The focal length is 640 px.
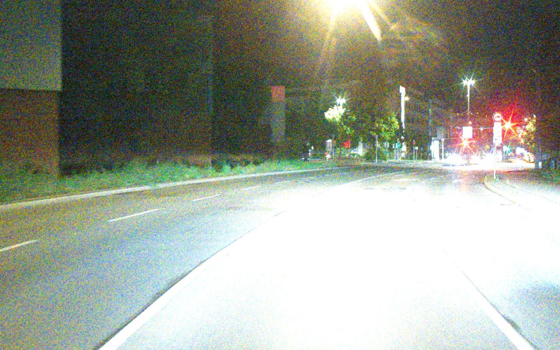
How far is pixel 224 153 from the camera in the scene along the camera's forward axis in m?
60.1

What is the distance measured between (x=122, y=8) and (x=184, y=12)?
10.6 feet

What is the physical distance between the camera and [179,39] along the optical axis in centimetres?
3796

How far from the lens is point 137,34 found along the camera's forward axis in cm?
3510

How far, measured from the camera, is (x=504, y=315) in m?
6.16

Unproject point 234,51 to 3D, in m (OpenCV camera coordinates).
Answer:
(-4.09, -10.56, 57.78)

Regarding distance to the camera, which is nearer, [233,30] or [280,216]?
[280,216]

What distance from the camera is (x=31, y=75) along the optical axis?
27.5 metres

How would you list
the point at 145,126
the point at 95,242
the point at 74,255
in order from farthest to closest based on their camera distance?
1. the point at 145,126
2. the point at 95,242
3. the point at 74,255

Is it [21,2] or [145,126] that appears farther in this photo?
[145,126]

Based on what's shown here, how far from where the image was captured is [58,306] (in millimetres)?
6463

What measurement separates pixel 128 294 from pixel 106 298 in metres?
0.28

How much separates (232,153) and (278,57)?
31.3 feet

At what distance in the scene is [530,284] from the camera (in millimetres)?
7601

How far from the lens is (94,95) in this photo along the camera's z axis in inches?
1322

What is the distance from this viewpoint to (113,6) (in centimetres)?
3556

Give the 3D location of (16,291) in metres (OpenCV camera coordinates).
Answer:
(-2.86, 1.20, 7.25)

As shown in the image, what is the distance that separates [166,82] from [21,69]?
31.2 feet

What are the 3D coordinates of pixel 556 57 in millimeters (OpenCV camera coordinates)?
(27585, -11215, 62103)

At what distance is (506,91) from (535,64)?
2862 centimetres

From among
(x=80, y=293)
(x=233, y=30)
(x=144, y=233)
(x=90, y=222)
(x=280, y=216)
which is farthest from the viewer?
(x=233, y=30)

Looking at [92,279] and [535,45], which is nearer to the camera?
[92,279]

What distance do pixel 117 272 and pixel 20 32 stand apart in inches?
857
